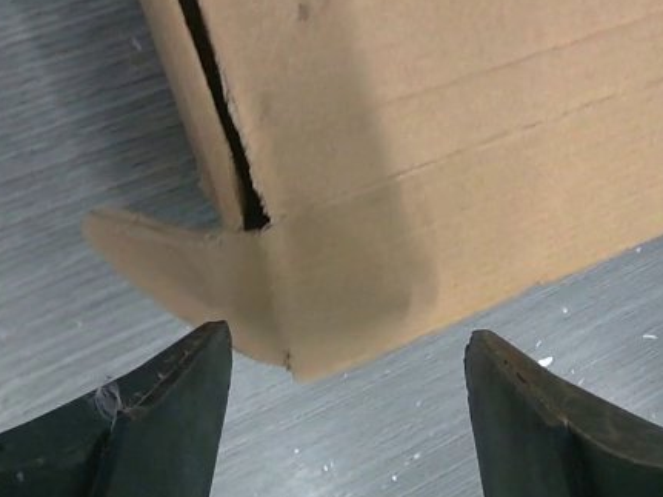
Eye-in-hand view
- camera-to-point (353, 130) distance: 13.6 cm.
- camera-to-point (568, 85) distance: 15.7 cm.
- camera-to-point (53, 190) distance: 17.4 cm.
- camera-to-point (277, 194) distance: 13.1 cm.
